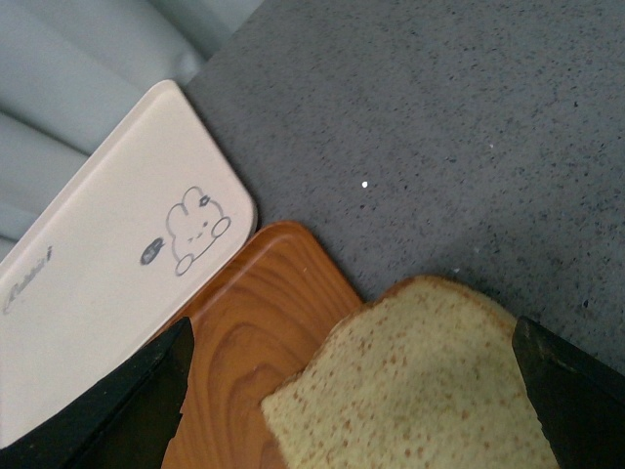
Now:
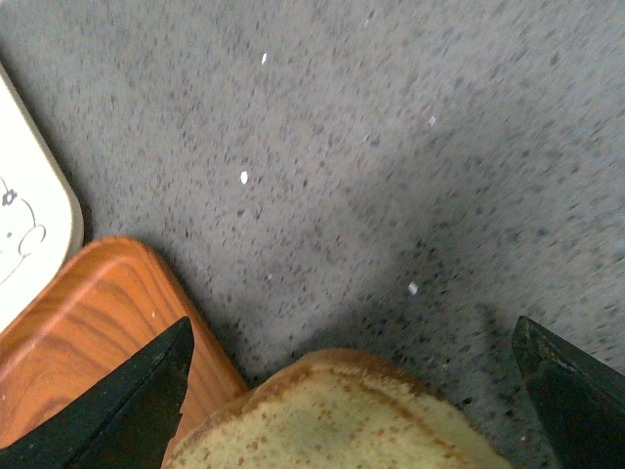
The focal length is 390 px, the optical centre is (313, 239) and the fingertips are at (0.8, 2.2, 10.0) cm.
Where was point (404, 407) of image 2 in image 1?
[465, 293]
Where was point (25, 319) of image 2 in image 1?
[223, 273]
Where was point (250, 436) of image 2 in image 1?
[377, 317]
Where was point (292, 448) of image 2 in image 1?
[402, 321]
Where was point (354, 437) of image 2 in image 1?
[437, 310]
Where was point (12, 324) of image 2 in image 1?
[214, 277]
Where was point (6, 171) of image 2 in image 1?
[202, 184]
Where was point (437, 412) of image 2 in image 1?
[482, 296]
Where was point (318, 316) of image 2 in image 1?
[414, 268]
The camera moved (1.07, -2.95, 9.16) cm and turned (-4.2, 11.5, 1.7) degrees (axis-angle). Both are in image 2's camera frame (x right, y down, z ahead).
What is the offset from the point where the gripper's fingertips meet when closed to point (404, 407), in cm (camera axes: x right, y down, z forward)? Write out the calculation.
Match in image 1: (465, 293)
Lens distortion: small
Without the rotation = (465, 293) rotated by (4.2, -11.5, -1.7) degrees = (381, 259)
Shift in y = 259 - 407 = -148 px
Pixels from centre = 259 - 239 = 20 px
Depth = (focal length × move down - pixels from centre × move ahead) / shift = (390 × (-2.95) - 20 × 9.16) / (-148) = (-1150.5 - 183.2) / (-148) = -1333.7 / (-148) = 9.0 cm
Right of the camera = (x - centre x) × depth / focal length = (404 - 313) × 9.0 / 390 = 2.1 cm
Down from the camera = (y - centre y) × depth / focal length = (407 - 239) × 9.0 / 390 = 3.9 cm
From the fingertips = (right, down, depth) - fingertips = (2.1, 3.9, 9.0) - (0.8, 2.2, 10.0) = (1.3, 1.7, -1.0) cm
Would closing now pinch that exact spot? yes
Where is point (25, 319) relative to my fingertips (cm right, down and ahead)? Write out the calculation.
Match in image 1: (223, 273)
Lens distortion: small
Without the rotation = (223, 273) rotated by (4.2, -11.5, -1.7) degrees = (137, 250)
Shift in x = 137 - 25 = 112 px
Pixels from centre = 137 - 313 = -176 px
Depth = (focal length × move right - pixels from centre × move ahead) / shift = (390 × 1.07 - (-176) × 9.16) / 112 = (417.3 - (-1612.16)) / 112 = 2029.46 / 112 = 18.1 cm
Right of the camera ≈ -13.5 cm
Down from the camera ≈ 3.8 cm
From the fingertips = (right, down, depth) - fingertips = (-13.5, 3.8, 18.1) - (0.8, 2.2, 10.0) = (-14.3, 1.6, 8.1) cm
Would closing now pinch that exact spot? no
